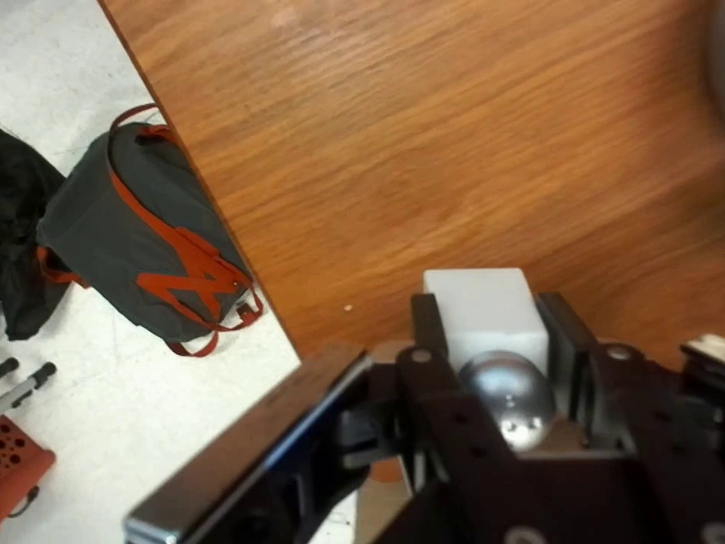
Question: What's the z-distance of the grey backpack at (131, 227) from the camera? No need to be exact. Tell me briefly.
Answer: About 0.96 meters from the camera.

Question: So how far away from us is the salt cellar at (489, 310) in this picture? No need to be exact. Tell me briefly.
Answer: About 0.16 meters.

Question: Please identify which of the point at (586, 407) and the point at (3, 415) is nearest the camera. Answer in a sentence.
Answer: The point at (586, 407) is in front.

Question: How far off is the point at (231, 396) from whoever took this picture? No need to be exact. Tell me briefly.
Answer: About 1.14 meters from the camera.

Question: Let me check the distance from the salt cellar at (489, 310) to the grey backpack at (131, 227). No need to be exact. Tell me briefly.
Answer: Approximately 0.91 meters.

